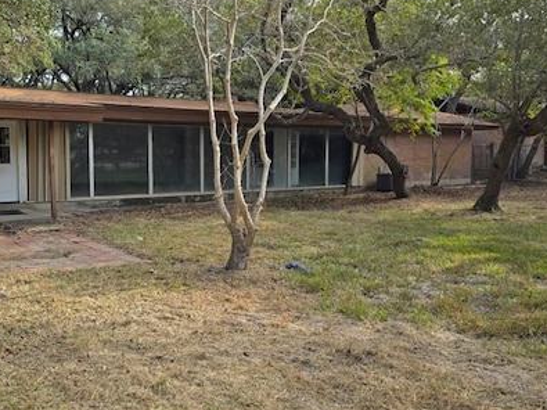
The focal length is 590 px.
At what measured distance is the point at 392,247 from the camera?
8.67 m

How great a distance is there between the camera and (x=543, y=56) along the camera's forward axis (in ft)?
34.7

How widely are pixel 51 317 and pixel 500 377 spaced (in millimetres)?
3441

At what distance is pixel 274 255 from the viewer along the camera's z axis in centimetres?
794

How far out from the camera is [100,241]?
8.75 m

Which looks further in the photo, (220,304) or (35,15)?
(35,15)

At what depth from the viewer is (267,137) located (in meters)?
15.7

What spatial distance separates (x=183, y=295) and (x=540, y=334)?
3097 millimetres

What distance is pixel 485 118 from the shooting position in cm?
2260

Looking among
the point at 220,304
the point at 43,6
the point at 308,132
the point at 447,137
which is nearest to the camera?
the point at 220,304

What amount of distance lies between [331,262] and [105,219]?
529cm

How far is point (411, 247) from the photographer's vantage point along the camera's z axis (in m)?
8.73

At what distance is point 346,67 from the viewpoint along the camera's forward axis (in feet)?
29.8

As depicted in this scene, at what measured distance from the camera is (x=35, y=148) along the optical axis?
1222 cm

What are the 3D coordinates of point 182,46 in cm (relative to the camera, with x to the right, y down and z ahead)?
(-211, -365, 1332)

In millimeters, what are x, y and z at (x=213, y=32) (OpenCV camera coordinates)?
(-1181, -3396, 11463)

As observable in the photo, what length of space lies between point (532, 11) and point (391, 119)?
4938 mm

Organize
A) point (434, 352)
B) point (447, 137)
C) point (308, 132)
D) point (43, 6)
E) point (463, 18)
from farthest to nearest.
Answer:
point (447, 137) → point (308, 132) → point (463, 18) → point (43, 6) → point (434, 352)

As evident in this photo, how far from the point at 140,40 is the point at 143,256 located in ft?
50.0

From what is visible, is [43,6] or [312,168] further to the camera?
[312,168]

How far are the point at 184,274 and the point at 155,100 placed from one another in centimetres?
915

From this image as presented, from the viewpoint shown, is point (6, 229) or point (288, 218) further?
point (288, 218)

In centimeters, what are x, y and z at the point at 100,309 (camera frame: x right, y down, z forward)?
(-155, 94, 513)
